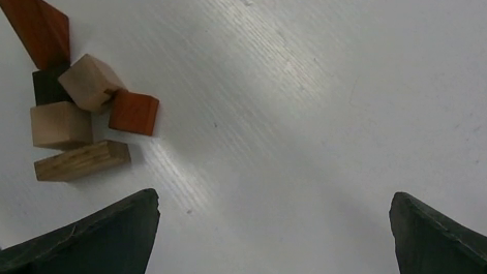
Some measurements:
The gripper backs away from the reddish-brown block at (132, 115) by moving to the right.
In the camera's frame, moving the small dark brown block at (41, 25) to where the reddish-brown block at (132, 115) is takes 3 in right, 3 in down and 0 in back.
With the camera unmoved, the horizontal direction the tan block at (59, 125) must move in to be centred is right.
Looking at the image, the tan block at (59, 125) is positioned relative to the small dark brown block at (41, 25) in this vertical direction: down.
